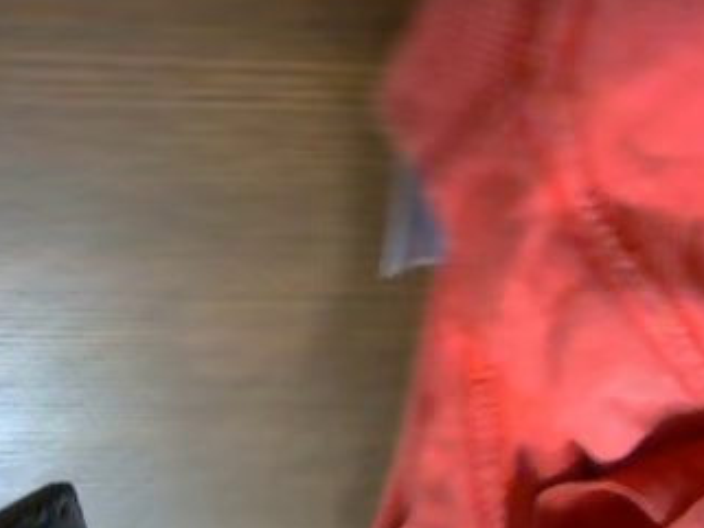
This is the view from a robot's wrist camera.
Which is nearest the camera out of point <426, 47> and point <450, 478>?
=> point <426, 47>
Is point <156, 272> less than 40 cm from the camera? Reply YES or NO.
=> YES
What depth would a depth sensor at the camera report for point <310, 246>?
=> 16.3 cm
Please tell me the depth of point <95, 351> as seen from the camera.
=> 17.6 cm
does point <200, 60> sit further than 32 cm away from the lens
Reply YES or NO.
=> NO
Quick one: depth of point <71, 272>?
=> 16.8 cm
